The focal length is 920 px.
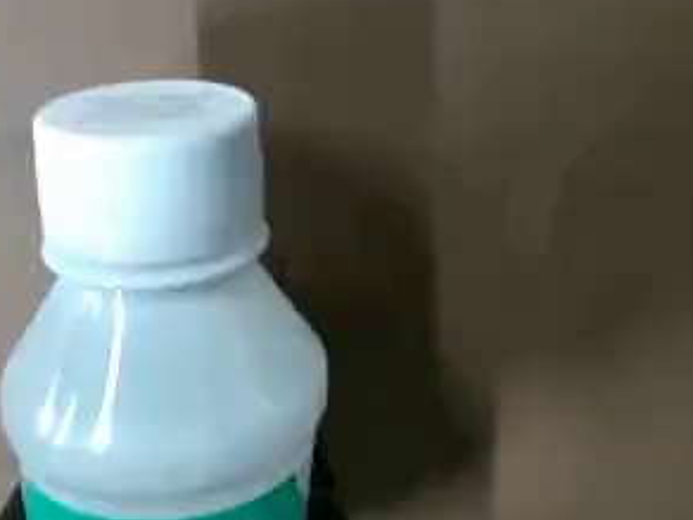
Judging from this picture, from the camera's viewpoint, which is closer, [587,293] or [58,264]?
[58,264]

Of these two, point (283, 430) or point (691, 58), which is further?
point (691, 58)

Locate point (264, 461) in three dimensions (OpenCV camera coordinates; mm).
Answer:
(-10, 24, 112)

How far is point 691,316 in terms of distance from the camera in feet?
0.51

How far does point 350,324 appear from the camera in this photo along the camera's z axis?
0.511 feet

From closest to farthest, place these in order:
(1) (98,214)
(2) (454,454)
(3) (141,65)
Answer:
(1) (98,214) < (3) (141,65) < (2) (454,454)

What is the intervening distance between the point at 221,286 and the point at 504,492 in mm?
83

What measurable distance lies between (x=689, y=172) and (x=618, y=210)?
12mm

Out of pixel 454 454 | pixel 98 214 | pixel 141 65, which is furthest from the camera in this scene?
pixel 454 454

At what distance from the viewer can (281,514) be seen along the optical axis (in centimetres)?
11.7

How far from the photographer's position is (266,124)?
0.14 metres

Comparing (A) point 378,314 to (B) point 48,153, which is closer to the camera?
(B) point 48,153

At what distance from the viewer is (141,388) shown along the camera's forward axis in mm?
107

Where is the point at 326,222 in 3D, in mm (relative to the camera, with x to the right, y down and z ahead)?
(-3, -6, 148)

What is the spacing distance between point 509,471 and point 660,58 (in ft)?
0.25

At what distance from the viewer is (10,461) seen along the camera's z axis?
168mm

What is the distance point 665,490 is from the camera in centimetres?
17.1

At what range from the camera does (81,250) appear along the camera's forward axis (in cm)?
10.5

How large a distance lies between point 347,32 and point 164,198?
4.7cm

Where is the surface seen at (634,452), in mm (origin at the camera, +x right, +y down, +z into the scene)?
(49, 32, 168)

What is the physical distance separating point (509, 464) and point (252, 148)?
0.282ft

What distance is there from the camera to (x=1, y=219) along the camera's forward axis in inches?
5.76

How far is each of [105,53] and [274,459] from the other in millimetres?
65
